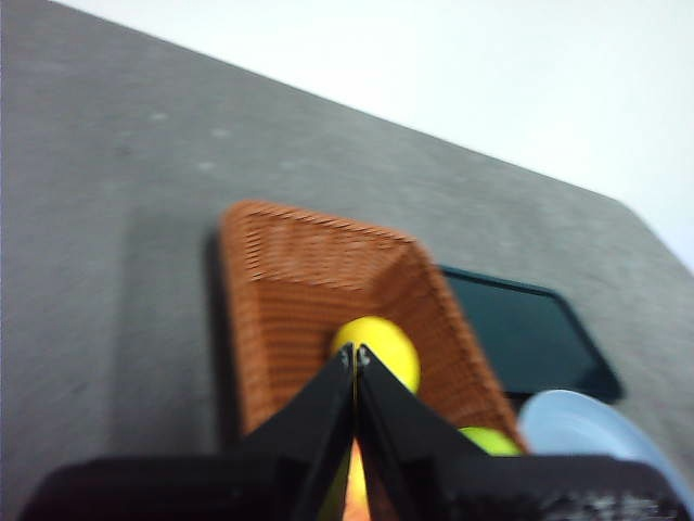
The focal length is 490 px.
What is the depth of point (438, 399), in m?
0.38
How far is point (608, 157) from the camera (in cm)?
97.5
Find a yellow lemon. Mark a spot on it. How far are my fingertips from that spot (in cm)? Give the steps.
Where the fingertips would meet: at (359, 379), depth ≈ 12.3 cm
Yellow lemon: at (374, 331), depth ≈ 34.5 cm
Ahead = object depth − fingertip depth = 34.5 − 12.3 = 22.2 cm
Right of the fingertips ≈ 1.3 cm
Down from the fingertips ≈ 2.0 cm
Straight-line distance = √(ahead² + right² + down²) = √(22.2² + 1.3² + 2.0²) = 22.3 cm
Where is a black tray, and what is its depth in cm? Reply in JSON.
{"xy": [538, 346], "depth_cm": 53.6}
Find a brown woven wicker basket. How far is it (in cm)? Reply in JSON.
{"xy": [307, 271], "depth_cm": 43.0}
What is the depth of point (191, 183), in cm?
46.8
